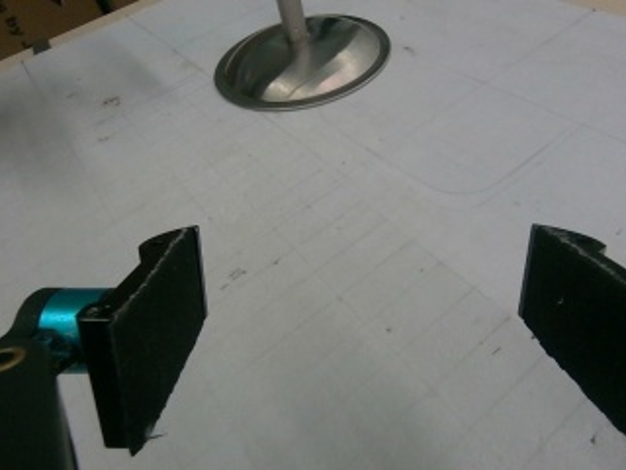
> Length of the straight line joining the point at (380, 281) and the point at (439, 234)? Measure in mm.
41 mm.
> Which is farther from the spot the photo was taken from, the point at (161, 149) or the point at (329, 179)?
The point at (161, 149).
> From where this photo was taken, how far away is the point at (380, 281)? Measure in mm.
204 mm.
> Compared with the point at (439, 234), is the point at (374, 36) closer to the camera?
No.
